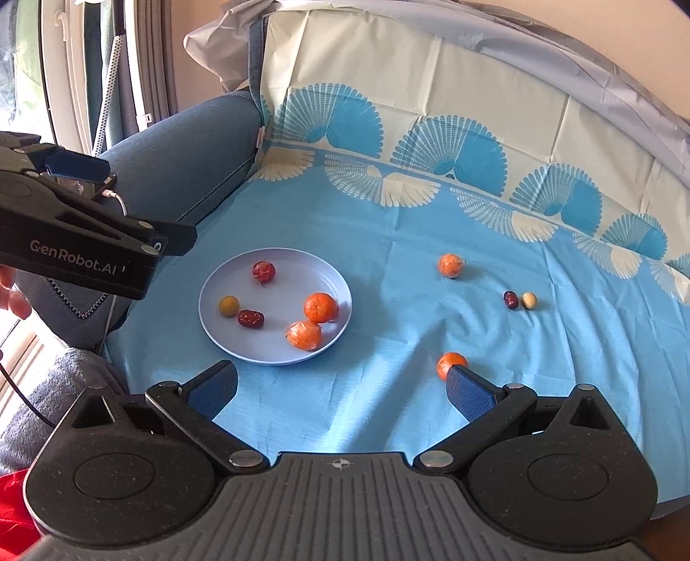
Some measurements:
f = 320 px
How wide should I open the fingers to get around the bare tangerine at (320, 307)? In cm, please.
4.1 centimeters
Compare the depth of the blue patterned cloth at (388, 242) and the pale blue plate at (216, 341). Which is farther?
the blue patterned cloth
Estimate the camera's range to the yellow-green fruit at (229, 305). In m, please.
0.382 meters
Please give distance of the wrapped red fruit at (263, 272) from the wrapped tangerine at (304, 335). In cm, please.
12.2 centimeters
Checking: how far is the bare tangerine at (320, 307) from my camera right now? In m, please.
0.367 meters
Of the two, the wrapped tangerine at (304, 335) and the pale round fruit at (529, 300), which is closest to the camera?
the wrapped tangerine
